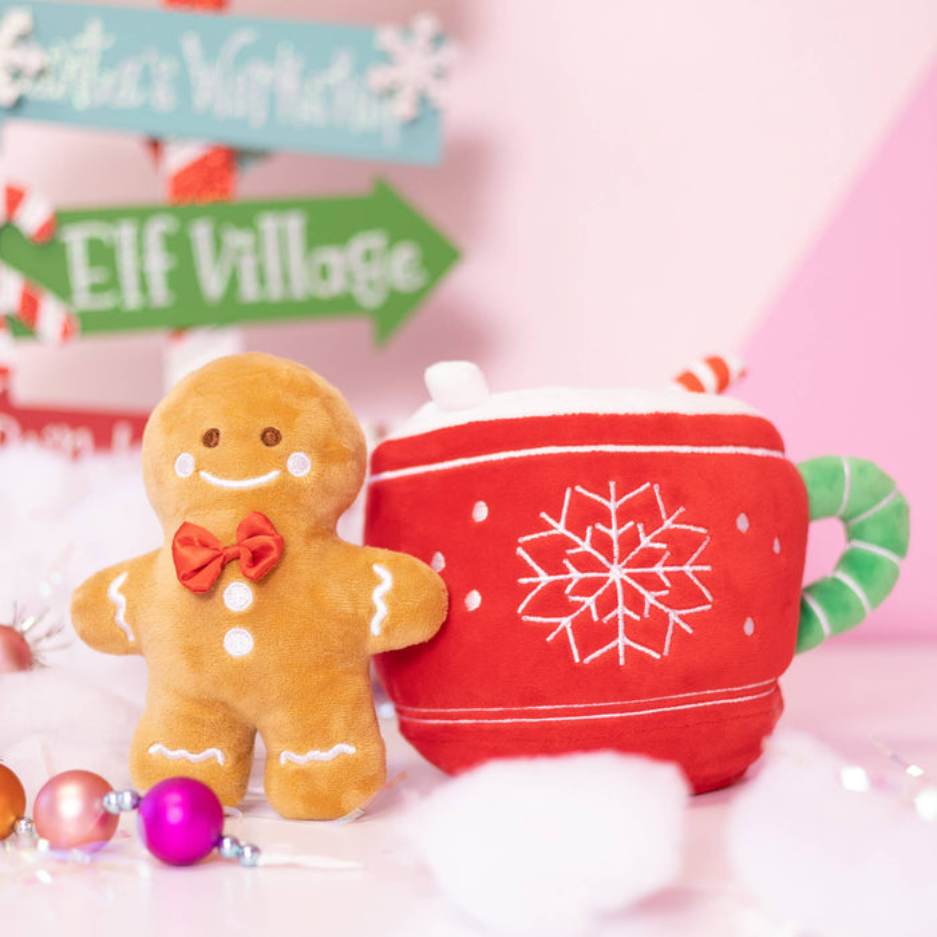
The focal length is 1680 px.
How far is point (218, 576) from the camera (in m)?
0.631
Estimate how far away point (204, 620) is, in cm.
63.6
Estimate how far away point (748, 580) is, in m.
0.654
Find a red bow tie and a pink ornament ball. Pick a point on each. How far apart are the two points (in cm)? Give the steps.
Red bow tie: pixel (214, 556), depth ≈ 62.8 cm
Pink ornament ball: pixel (74, 811), depth ≈ 59.1 cm
Gap in the image plane ≈ 9.8 cm
Depth gap = 62.8 − 59.1 = 3.7 cm
Total distance = √(gap in the image plane² + depth gap²) = √(9.8² + 3.7²) = 10.5 cm
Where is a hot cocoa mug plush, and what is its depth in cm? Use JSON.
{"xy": [615, 572], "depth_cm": 63.8}
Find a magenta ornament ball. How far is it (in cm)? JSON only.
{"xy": [181, 821], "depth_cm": 57.9}
